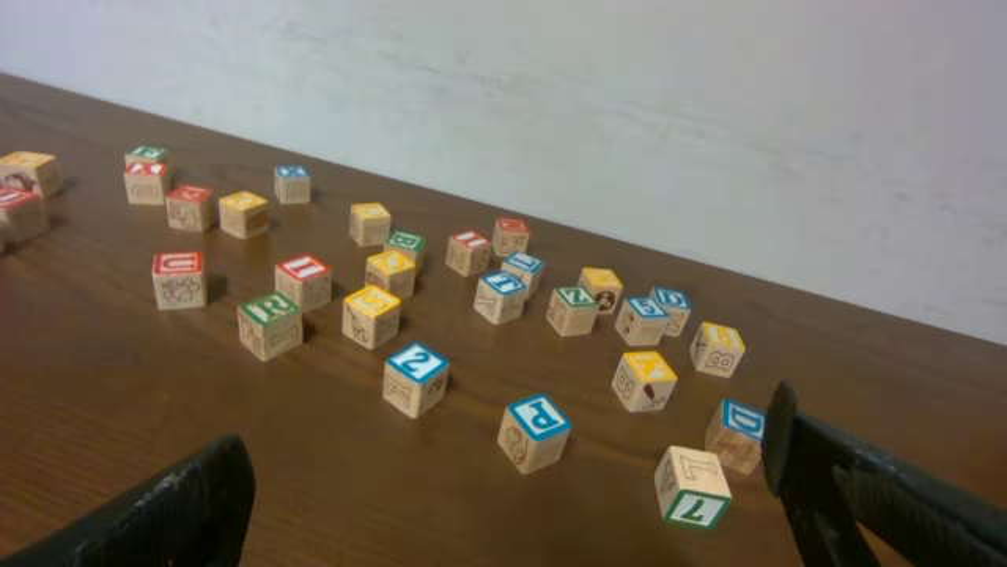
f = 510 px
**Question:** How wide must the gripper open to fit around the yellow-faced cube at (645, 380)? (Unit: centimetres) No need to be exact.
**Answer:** 4

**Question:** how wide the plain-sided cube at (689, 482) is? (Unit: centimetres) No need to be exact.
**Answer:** 4

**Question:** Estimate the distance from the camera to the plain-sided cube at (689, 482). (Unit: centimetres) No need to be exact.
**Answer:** 28

